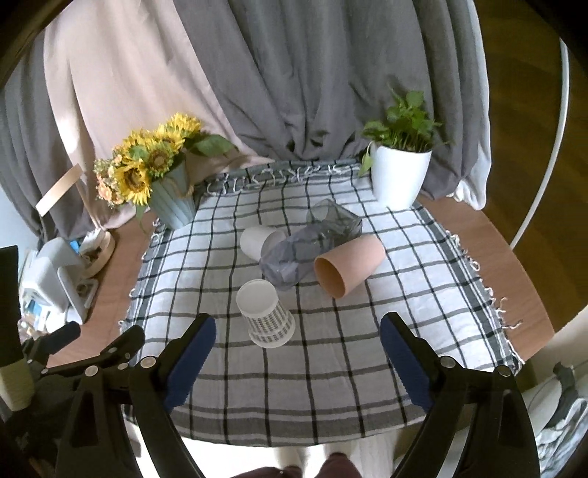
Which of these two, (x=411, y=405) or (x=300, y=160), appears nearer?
(x=411, y=405)

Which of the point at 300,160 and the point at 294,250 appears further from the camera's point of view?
the point at 300,160

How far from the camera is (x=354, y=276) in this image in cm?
31.7

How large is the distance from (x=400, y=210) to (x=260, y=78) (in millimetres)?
440

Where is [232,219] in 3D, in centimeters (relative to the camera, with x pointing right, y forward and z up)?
(-15.4, 52.4, 7.9)

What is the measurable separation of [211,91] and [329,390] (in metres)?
0.699

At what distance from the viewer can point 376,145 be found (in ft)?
1.320

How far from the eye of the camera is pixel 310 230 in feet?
1.237

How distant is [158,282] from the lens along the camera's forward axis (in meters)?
0.410

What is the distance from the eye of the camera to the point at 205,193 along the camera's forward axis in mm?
601

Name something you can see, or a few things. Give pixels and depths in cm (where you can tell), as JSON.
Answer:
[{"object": "pink cup", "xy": [349, 265], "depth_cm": 31.8}, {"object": "green plant", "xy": [409, 125], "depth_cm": 35.9}, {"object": "checked cloth", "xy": [331, 386], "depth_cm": 26.2}, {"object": "sunflower pot", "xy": [173, 200], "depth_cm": 46.6}, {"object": "clear grey glass", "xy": [312, 245]}, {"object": "plain white cup", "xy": [257, 241], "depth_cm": 37.7}]

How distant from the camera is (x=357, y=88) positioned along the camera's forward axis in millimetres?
456

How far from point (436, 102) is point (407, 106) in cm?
9.7

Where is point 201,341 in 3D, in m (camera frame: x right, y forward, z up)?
(-0.044, 0.092, -0.041)

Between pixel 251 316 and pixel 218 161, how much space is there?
1.591 ft

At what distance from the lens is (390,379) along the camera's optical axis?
0.837 ft

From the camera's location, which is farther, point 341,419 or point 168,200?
point 168,200

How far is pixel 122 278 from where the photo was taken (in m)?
0.440
